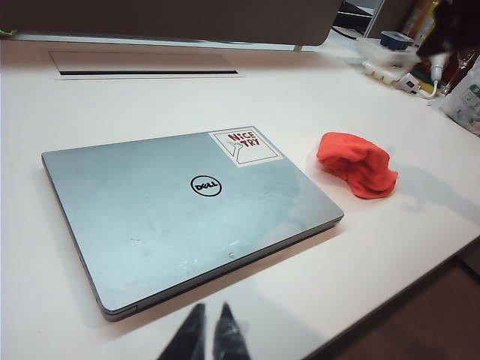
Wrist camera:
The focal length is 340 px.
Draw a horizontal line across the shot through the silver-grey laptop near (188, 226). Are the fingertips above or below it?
below
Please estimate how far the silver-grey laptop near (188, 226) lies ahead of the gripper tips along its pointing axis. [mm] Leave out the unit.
245
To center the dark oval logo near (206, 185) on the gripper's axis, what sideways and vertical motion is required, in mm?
46 left / 140 down
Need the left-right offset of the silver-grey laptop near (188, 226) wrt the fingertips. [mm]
58 left
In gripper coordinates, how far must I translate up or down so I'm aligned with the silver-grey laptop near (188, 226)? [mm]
151 down
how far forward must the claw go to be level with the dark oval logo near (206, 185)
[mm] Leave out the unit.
319
